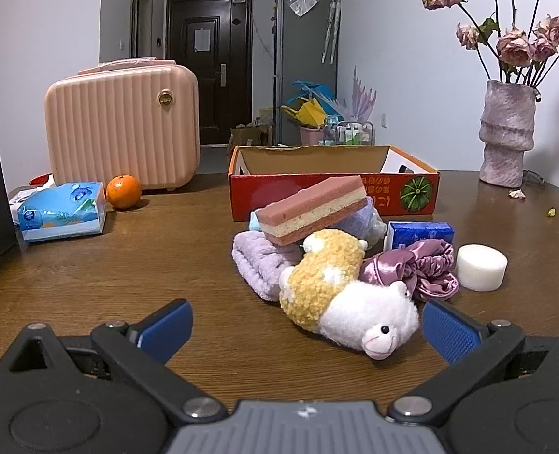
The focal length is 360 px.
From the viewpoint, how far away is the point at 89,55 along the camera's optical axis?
231.2cm

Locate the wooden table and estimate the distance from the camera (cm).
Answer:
(118, 277), 38.9 cm

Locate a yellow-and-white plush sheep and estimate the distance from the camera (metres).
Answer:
[345,294], 0.279 metres

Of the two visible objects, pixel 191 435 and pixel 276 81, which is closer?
pixel 191 435

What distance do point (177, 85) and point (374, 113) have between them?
6.033 feet

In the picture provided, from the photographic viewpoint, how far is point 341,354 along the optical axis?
11.04 inches

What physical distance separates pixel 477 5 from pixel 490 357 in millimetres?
1377

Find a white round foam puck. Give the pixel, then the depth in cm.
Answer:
(481,267), 34.1 cm

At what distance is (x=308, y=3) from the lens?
272.9 centimetres

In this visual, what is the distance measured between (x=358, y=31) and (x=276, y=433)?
2.759 metres

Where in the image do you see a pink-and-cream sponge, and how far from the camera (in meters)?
(316, 217), 0.336 meters

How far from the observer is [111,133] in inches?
23.59

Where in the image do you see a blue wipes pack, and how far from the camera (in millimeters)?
(62, 212), 457 millimeters

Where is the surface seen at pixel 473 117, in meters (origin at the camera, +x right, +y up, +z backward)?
(0.699, 0.395, -1.132)

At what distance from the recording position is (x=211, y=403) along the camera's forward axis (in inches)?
2.50

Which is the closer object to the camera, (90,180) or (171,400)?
(171,400)

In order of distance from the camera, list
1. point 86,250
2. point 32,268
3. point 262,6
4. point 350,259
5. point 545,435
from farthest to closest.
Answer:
point 262,6 > point 86,250 > point 32,268 > point 350,259 > point 545,435

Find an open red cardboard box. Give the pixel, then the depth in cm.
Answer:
(279,183), 51.6 cm

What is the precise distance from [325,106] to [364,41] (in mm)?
619

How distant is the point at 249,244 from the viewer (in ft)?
1.223

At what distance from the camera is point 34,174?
102.65 inches

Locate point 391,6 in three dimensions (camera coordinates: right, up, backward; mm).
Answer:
(615, 1259, -1711)

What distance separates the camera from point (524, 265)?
1.278ft
